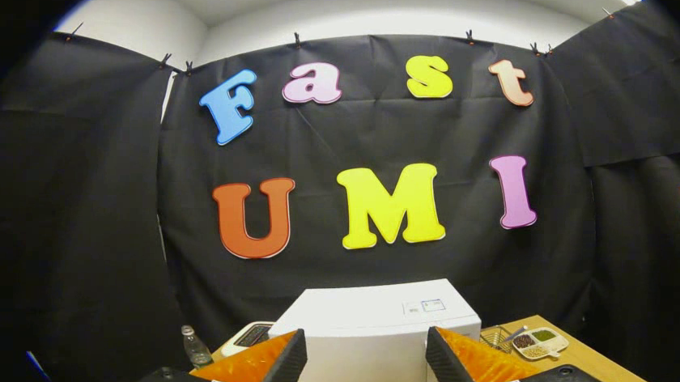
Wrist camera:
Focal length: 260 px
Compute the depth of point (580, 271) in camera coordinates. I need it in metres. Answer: Its depth is about 0.641 m.
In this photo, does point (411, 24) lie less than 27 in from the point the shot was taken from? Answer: No
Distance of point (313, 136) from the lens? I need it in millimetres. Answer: About 892 mm from the camera.
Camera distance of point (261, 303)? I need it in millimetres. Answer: Depth: 777 mm.
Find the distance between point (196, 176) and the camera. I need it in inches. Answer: 33.8 in or so.
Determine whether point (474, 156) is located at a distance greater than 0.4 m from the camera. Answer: Yes
